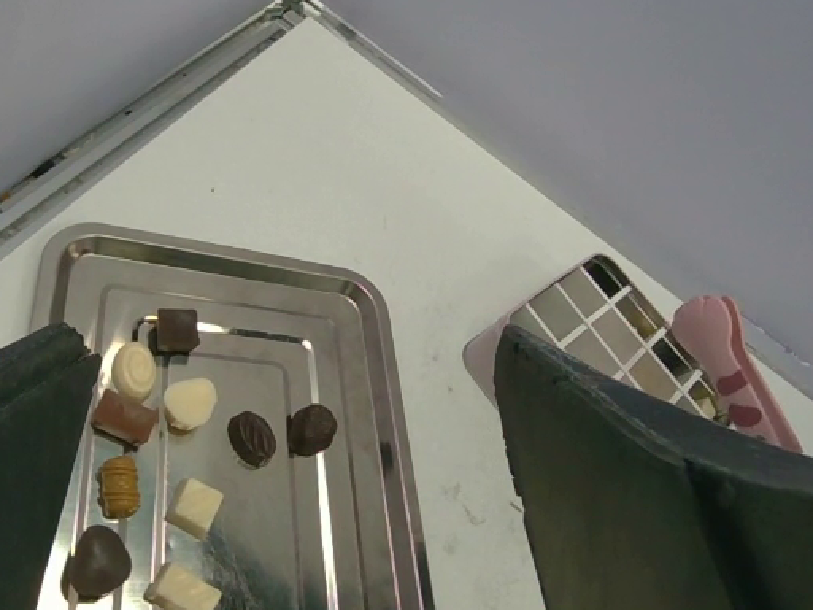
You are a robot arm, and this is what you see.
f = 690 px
How far must I push the gripper forward so the fingertips line up with the silver tray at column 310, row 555? Round it. About 2 in.
Give the distance from the end effector fingertips to the brown chocolate at column 250, row 431. Round it. Around 12 in to the brown chocolate at column 250, row 431.
